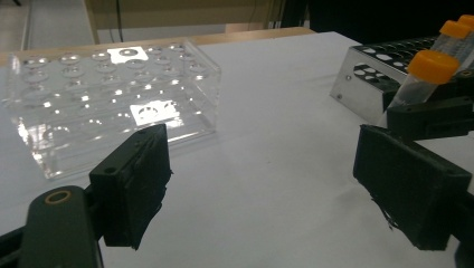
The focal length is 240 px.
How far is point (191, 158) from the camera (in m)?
0.232
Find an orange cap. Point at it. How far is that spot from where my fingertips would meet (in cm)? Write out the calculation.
Where the fingertips would meet: pixel (258, 138), depth ~ 11.2 cm
Orange cap: pixel (433, 66), depth ~ 12.9 cm
Ahead = object depth - fingertip depth = 12.9 - 11.2 = 1.7 cm
Right of the fingertips ~ 9.6 cm
Down from the fingertips ~ -3.8 cm
Distance = sqrt(ahead**2 + right**2 + down**2) = sqrt(1.7**2 + 9.6**2 + (-3.8)**2) = 10.5 cm
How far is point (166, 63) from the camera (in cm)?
20.9
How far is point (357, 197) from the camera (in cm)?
21.9
